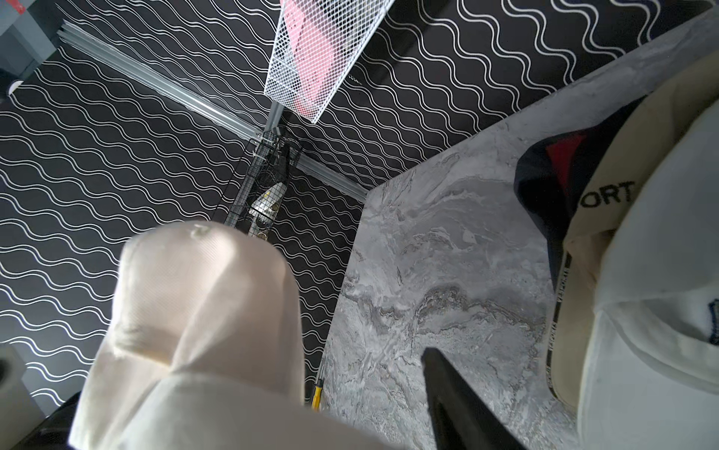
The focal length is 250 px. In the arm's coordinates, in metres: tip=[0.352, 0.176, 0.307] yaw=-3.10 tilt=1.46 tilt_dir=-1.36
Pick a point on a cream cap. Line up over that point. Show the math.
Cream cap: at (641, 297)
Where the gripper would land: below the picture
Error right in the picture: about 0.072 m
Error up in the picture: about 0.040 m
Picture right, in the arm's axes = (cos(yaw), sin(yaw)) = (cos(-3.10), sin(-3.10)) = (-0.999, -0.042)
Picture up, in the arm's axes = (-sin(yaw), cos(yaw)) = (0.042, -0.999)
Move = error right * picture right + error up * picture up = 0.072 * (-0.999, -0.042) + 0.040 * (0.042, -0.999) = (-0.070, -0.043) m
Goal = tip + move = (0.352, 0.176) + (-0.070, -0.043) = (0.282, 0.133) m
Distance to move = sqrt((-0.070)^2 + (-0.043)^2) = 0.082 m
Already lined up (within 0.02 m)? 0.082 >= 0.02, so no
